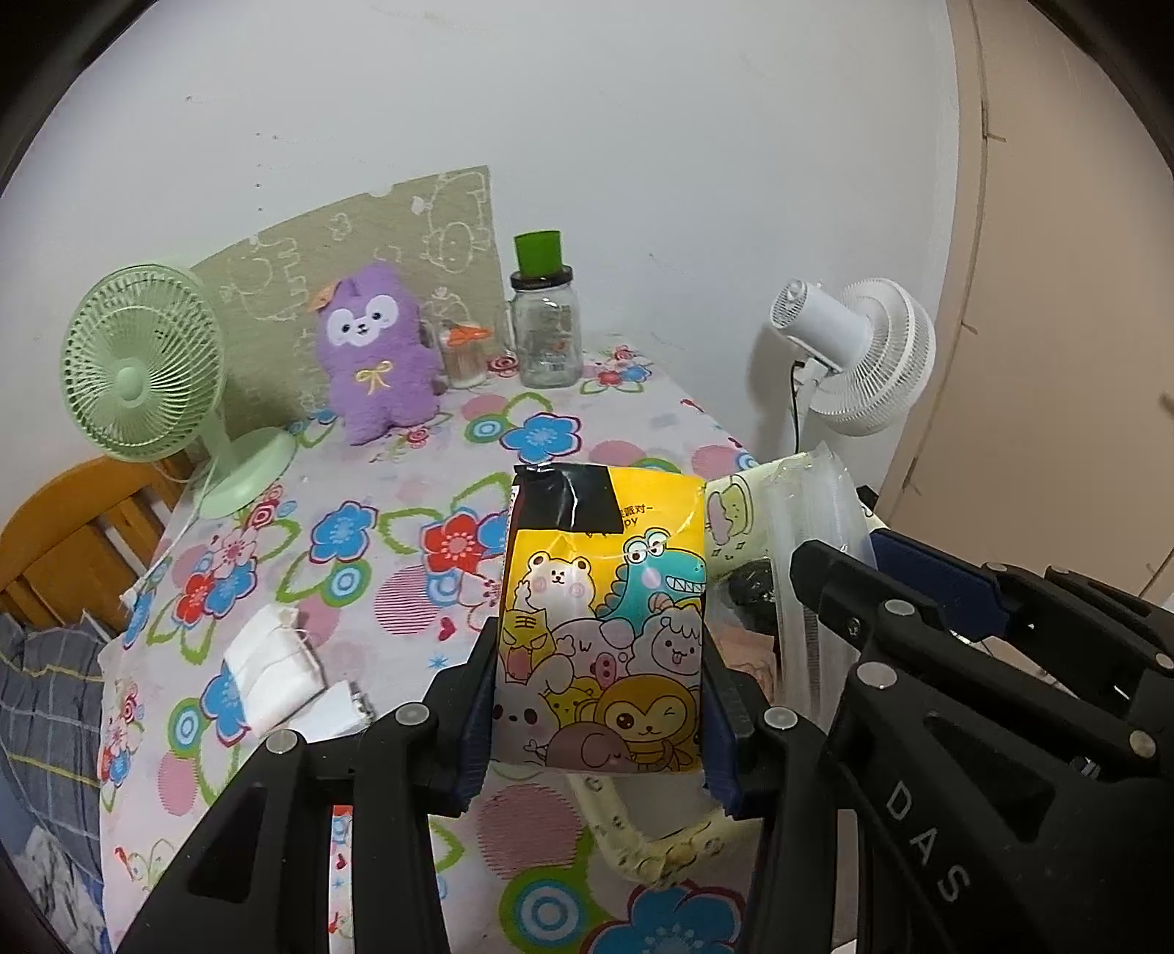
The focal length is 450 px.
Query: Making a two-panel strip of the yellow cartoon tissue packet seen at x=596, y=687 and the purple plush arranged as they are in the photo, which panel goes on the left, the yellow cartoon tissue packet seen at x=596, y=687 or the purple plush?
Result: the purple plush
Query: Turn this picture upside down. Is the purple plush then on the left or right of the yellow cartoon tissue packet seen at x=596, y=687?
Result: right
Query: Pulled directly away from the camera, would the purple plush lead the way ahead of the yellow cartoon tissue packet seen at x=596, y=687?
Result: yes
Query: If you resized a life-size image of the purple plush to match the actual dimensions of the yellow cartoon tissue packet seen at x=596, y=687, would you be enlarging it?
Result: no
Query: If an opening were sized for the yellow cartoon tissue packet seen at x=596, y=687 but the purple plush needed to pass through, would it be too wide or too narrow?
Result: too narrow
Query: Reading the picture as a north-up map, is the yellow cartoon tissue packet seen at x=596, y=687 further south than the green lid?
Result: yes
